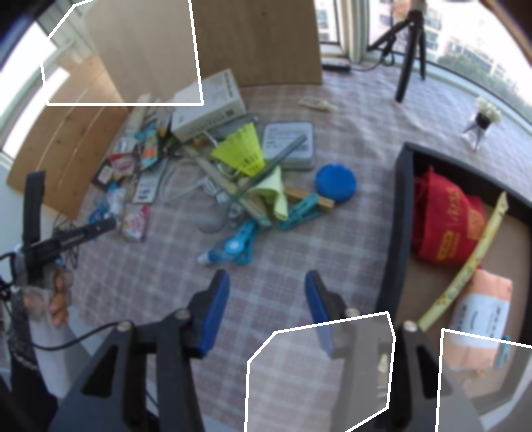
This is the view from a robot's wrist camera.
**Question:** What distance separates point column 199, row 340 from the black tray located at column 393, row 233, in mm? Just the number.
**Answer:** 212

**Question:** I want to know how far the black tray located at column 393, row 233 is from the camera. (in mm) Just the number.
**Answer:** 195

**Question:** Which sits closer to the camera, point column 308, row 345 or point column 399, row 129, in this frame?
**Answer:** point column 308, row 345

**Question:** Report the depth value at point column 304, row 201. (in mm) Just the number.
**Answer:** 215

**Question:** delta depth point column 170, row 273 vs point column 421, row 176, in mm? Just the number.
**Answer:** 66

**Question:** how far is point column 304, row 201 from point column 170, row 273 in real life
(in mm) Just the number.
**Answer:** 198

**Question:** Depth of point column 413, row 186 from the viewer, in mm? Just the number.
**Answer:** 185

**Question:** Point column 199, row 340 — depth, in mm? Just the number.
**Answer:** 65

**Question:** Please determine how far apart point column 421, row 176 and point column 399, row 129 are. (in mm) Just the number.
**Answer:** 107

